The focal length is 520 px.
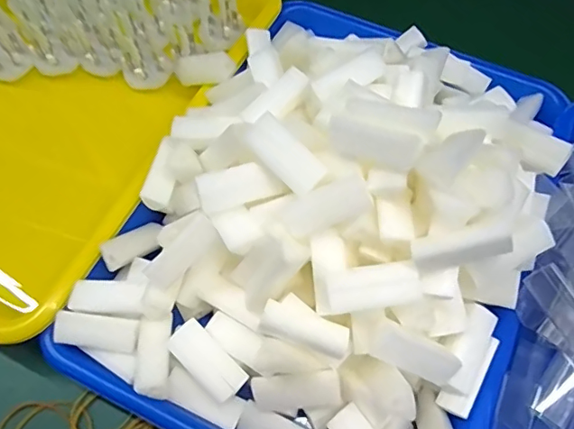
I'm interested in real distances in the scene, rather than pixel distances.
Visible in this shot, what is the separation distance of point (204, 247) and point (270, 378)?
0.258 ft

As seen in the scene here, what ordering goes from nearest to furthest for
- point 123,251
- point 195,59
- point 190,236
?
point 190,236
point 123,251
point 195,59

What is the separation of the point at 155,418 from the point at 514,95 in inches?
13.04

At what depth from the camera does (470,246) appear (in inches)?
9.41

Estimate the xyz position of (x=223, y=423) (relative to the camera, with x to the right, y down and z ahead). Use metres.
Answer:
(-0.035, 0.114, 0.282)

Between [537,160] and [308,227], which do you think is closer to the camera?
[308,227]

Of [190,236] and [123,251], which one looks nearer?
[190,236]

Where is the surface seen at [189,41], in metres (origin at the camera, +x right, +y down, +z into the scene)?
(-0.075, -0.134, 0.402)

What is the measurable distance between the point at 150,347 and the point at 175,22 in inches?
10.78

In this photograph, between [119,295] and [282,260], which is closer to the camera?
[282,260]

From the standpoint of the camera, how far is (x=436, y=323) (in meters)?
0.264

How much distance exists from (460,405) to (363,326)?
0.215 feet

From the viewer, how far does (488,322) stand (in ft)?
0.917

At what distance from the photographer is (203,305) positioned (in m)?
0.308

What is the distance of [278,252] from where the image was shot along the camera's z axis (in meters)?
0.257

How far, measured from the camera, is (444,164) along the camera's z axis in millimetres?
251

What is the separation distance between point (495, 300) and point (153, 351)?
0.186 meters

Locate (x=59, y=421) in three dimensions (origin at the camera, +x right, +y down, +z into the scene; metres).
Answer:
(-0.134, 0.121, 0.303)

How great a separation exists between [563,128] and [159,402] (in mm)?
325

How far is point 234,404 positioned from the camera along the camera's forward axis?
11.21 inches

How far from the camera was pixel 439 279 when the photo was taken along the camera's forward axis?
253 mm

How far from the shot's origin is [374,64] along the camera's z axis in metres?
0.301

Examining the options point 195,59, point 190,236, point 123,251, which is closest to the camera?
point 190,236
